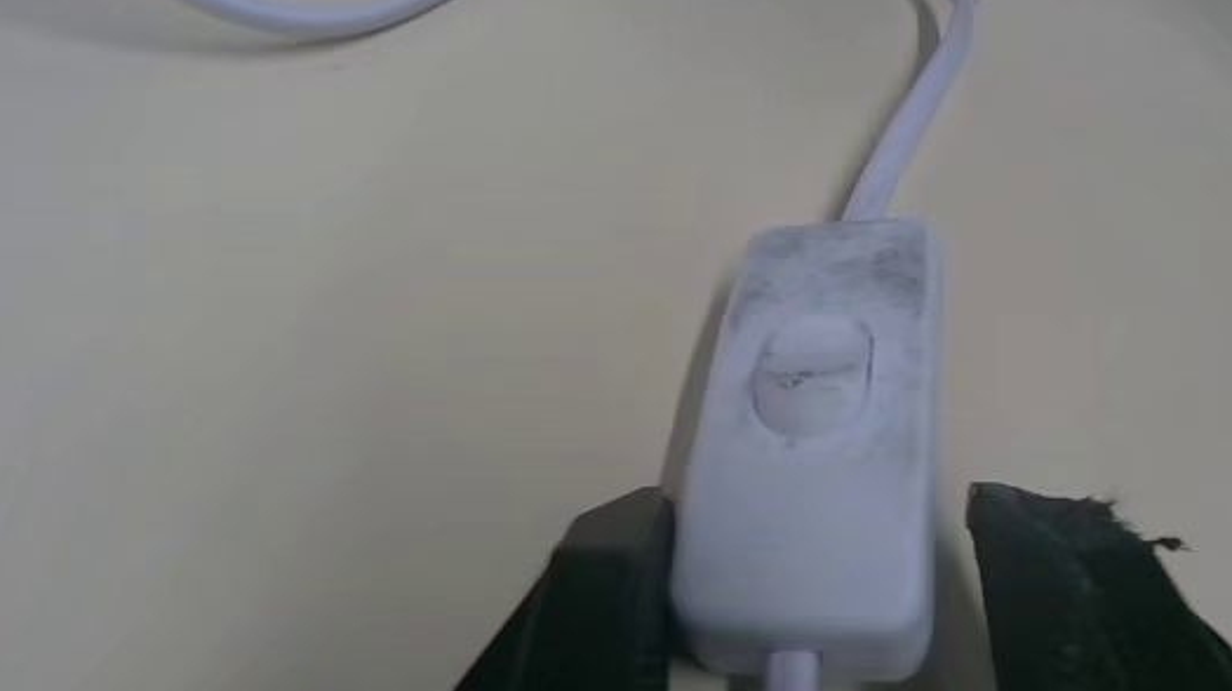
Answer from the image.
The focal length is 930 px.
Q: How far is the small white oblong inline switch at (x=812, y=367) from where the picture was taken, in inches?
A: Approx. 4.0 in.
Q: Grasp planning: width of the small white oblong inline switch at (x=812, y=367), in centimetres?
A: Approx. 1.2 cm.
